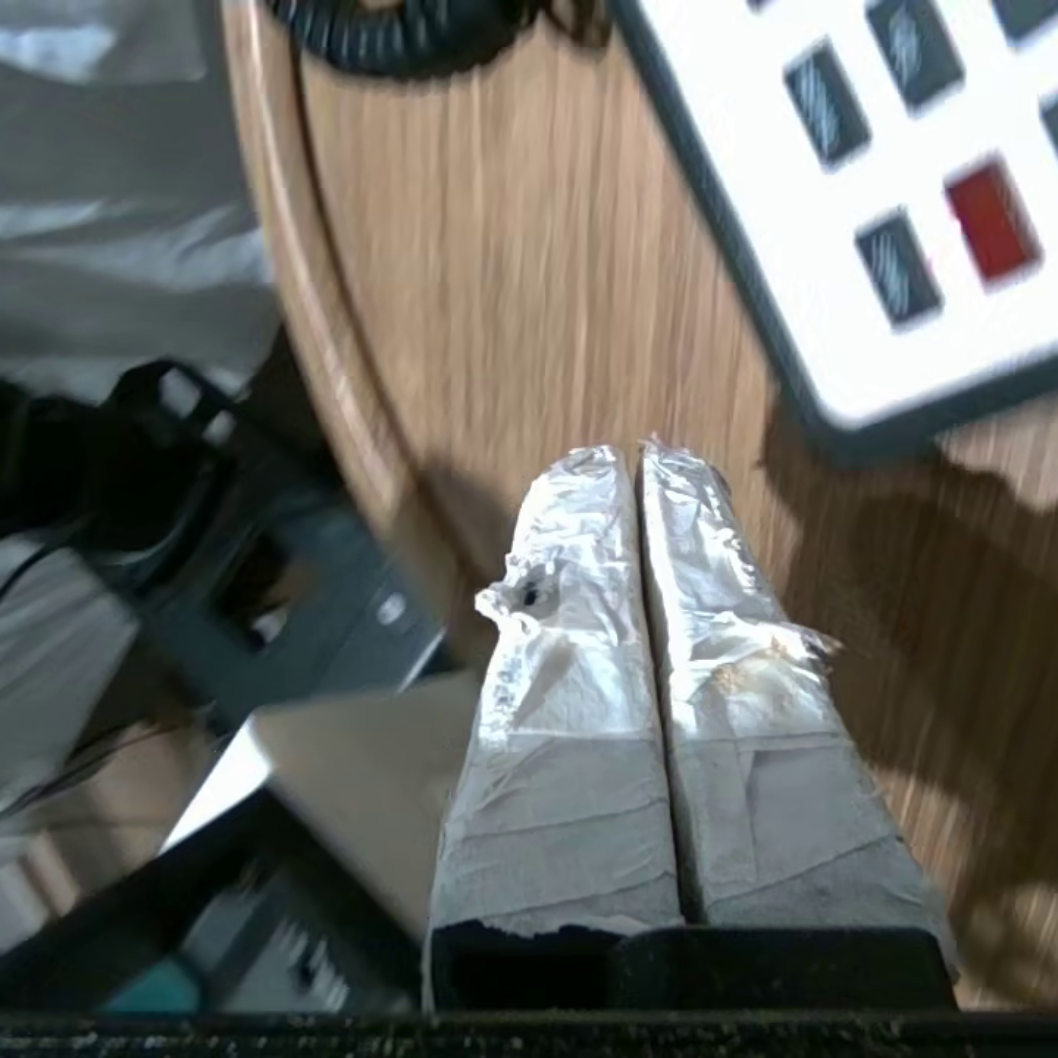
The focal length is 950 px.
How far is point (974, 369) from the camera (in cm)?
11.4
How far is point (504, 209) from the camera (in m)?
0.182
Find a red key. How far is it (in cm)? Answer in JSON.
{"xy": [985, 219], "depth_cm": 10.6}
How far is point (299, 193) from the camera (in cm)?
22.7
